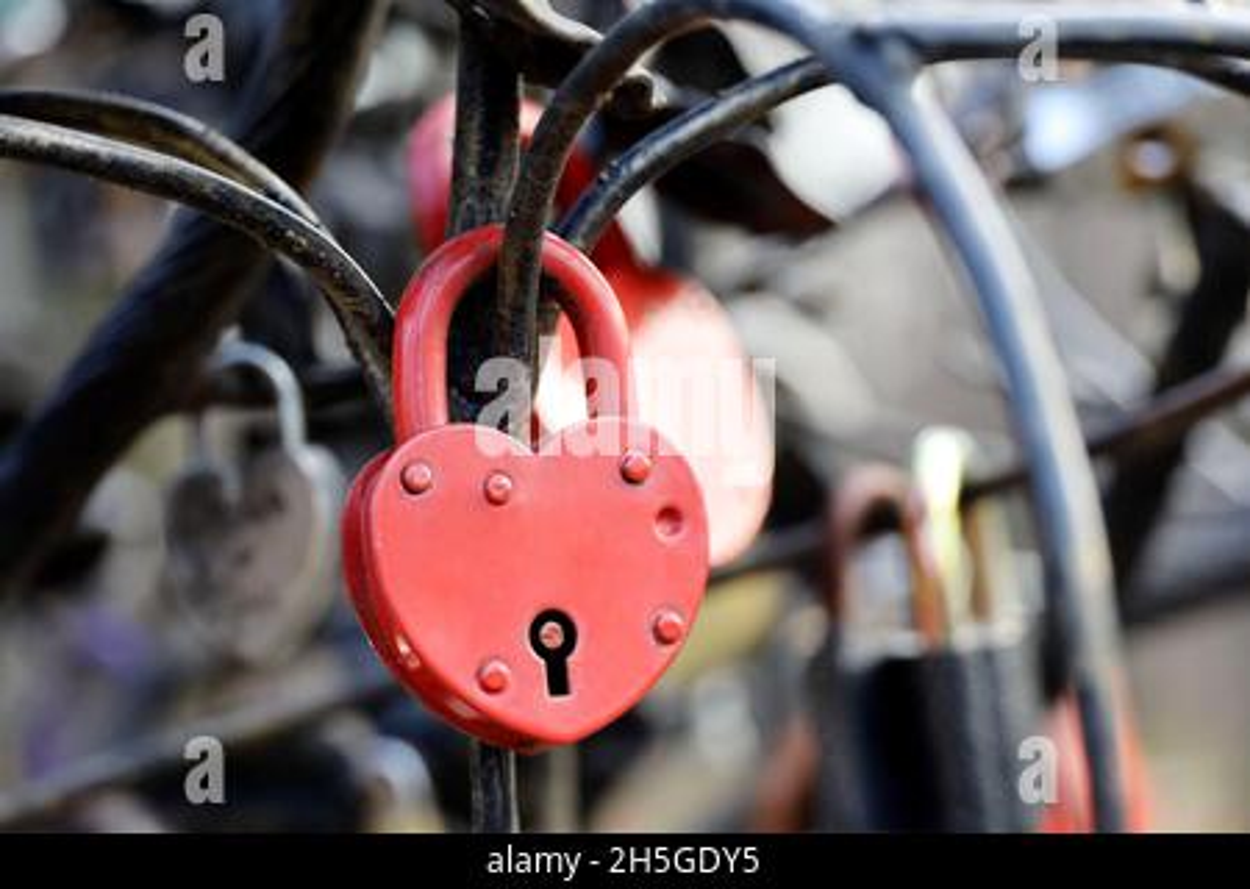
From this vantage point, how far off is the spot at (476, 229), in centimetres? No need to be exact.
about 56 cm
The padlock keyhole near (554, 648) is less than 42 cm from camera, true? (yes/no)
no
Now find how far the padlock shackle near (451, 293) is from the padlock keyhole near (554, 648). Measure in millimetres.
about 61 mm
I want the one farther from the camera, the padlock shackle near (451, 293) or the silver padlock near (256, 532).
the silver padlock
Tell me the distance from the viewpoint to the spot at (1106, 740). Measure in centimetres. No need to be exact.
about 44 cm
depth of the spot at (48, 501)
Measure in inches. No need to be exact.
about 29 in
